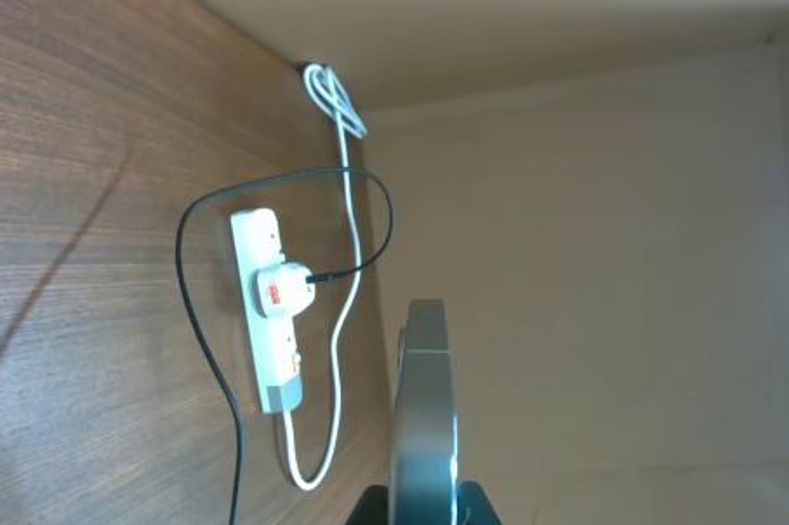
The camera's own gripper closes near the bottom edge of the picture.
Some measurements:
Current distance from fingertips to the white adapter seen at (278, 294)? 44.9 centimeters.
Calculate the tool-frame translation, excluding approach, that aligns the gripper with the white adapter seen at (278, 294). 13.2 centimeters left, 14.1 centimeters down.
